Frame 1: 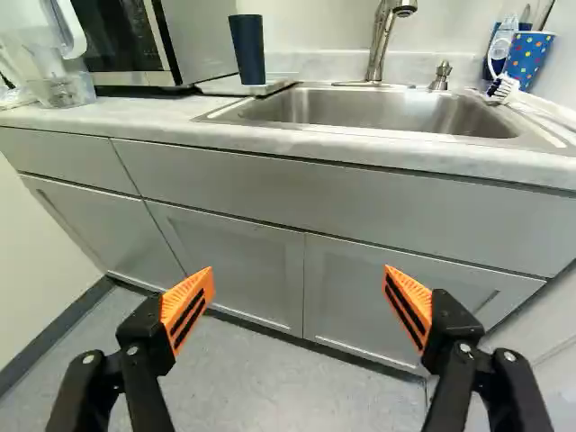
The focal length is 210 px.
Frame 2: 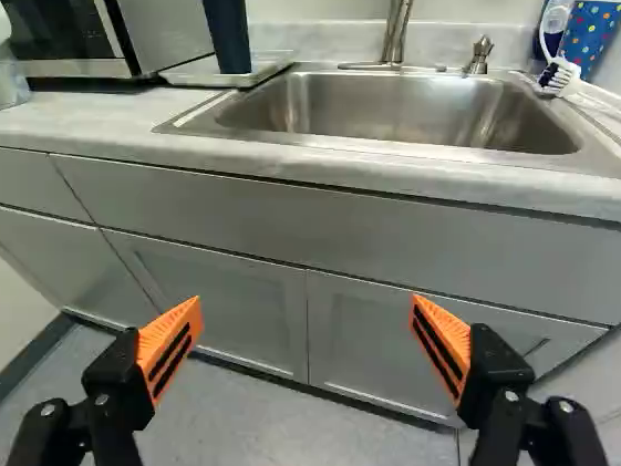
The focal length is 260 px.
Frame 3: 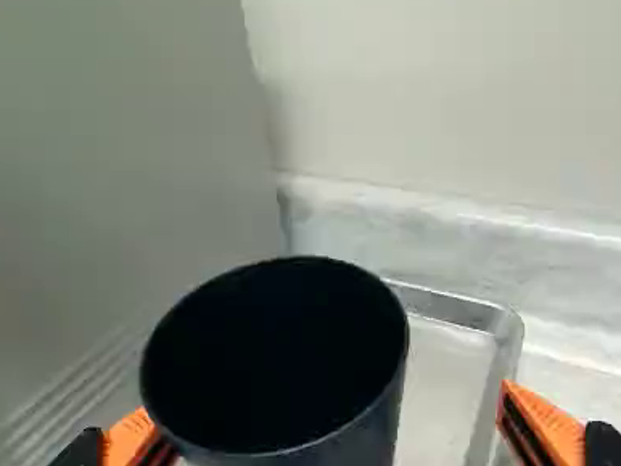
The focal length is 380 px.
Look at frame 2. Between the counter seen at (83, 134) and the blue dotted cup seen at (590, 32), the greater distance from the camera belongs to the blue dotted cup.
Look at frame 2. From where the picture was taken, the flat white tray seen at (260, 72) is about fifty-five centimetres away.
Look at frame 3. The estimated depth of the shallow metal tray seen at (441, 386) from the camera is twenty-nine centimetres.
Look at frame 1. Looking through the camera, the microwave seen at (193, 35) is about fifty-seven centimetres away.
